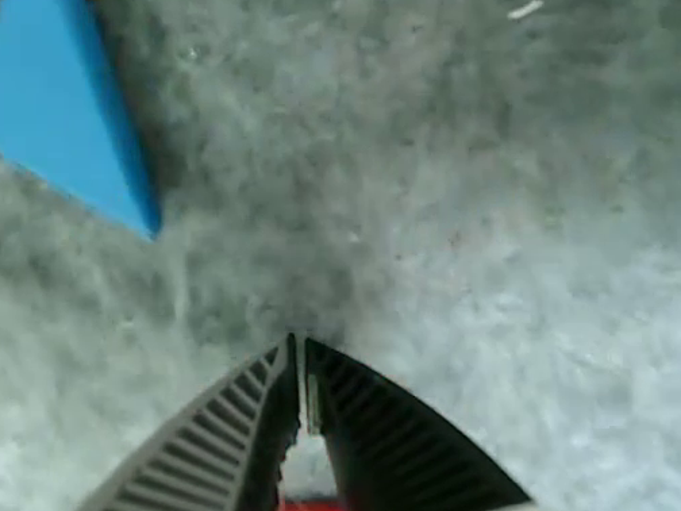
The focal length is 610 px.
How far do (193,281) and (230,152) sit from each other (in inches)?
1.04

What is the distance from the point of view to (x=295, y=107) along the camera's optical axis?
0.10 m

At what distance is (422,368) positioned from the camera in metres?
0.12

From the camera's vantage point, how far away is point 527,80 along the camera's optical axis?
0.319 ft

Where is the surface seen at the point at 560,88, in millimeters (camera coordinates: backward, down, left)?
(-97, -27, -35)

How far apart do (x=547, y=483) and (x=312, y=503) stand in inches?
2.01

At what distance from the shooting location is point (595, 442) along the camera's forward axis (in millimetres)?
124

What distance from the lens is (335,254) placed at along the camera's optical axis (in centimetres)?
11.1

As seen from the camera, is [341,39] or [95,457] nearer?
[341,39]

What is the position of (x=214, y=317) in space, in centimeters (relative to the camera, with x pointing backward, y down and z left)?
(-11.9, 1.2, 2.4)

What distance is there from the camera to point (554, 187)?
0.340ft

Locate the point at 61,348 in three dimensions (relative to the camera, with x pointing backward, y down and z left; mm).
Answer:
(-124, 18, 55)

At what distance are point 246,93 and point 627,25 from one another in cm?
6.0

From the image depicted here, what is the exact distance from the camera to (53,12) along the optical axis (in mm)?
87

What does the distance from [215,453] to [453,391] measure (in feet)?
0.17

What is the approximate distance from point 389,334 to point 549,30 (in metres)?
0.06

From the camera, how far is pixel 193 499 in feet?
0.27

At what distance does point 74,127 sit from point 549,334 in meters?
0.09

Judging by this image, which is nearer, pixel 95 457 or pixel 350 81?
pixel 350 81

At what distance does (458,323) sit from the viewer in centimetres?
11.5

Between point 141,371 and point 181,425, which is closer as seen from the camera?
point 181,425
